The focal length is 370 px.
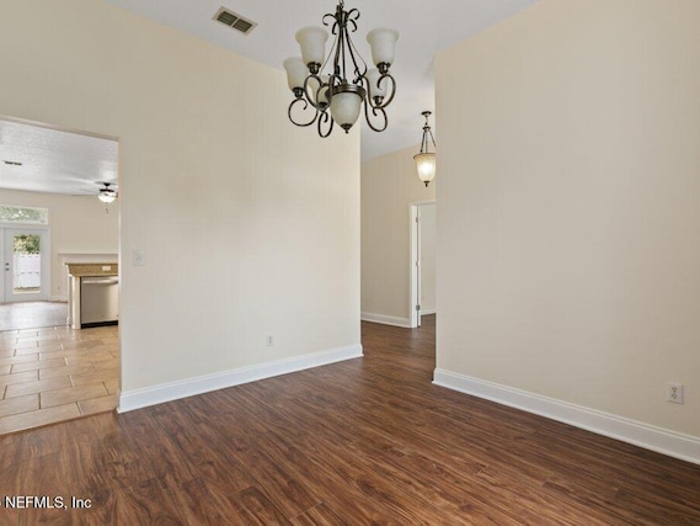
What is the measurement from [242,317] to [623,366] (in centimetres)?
306

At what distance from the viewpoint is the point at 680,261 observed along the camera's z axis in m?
2.25

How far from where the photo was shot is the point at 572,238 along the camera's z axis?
2693 mm

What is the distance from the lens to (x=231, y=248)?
11.6 ft

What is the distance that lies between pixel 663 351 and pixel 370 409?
6.50ft

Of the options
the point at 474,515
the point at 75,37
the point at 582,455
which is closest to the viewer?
the point at 474,515

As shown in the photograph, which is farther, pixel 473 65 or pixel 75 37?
pixel 473 65

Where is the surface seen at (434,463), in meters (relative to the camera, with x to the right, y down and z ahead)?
(0.49, 1.16, 2.17)

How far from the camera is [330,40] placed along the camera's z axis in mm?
3356

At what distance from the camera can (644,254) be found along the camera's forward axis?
7.79ft

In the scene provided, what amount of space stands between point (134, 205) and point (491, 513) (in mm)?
3123

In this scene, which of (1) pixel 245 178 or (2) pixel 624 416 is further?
(1) pixel 245 178

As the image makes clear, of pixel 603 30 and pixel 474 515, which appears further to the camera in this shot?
pixel 603 30

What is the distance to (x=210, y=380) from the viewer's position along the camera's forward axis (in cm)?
337

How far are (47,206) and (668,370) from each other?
1261 centimetres

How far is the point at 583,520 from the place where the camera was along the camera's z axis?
170 centimetres

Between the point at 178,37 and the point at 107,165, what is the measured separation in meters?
4.65

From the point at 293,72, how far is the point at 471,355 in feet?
8.70

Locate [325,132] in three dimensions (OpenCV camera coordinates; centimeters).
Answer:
(-28, -147, 420)

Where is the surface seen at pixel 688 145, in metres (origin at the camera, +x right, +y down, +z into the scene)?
(1.99, -0.69, 2.22)

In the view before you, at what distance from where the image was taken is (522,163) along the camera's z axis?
2.96 metres

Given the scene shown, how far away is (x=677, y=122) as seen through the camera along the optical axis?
2255mm

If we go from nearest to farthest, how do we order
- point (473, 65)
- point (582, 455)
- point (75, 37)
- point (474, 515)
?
1. point (474, 515)
2. point (582, 455)
3. point (75, 37)
4. point (473, 65)
